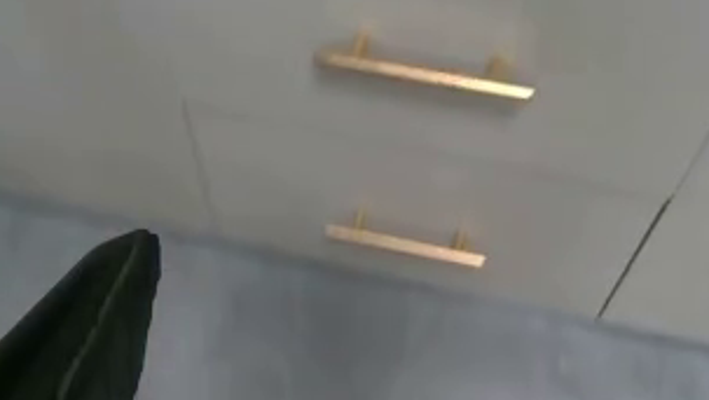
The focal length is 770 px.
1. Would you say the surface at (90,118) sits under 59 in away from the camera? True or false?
True
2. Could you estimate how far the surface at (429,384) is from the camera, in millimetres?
About 851 mm
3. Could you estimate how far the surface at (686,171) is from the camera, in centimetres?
About 55.4 cm
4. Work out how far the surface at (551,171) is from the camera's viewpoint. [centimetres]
About 59.8 cm
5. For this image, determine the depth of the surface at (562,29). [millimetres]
About 480 mm
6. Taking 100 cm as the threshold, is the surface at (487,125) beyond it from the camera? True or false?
False
